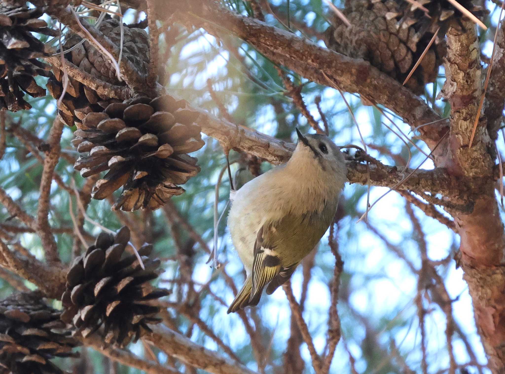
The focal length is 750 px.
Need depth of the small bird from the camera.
The estimated depth of the small bird from the camera is 341 mm.

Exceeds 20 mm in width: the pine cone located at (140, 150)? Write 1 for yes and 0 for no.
1

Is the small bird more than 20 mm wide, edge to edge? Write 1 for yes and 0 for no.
1

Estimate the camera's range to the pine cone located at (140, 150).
The camera is separated from the pine cone located at (140, 150) by 259 mm.

